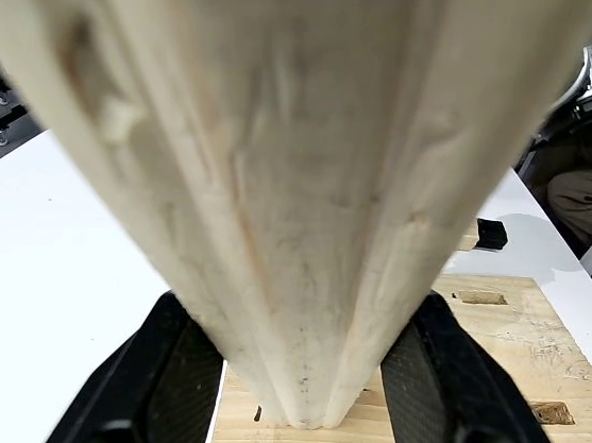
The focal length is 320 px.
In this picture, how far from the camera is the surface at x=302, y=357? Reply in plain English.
I'd say 2.8 inches.
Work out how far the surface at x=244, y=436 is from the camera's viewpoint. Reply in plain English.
6.8 inches, roughly.
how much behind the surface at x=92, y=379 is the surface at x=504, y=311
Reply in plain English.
Close to 7.5 inches.
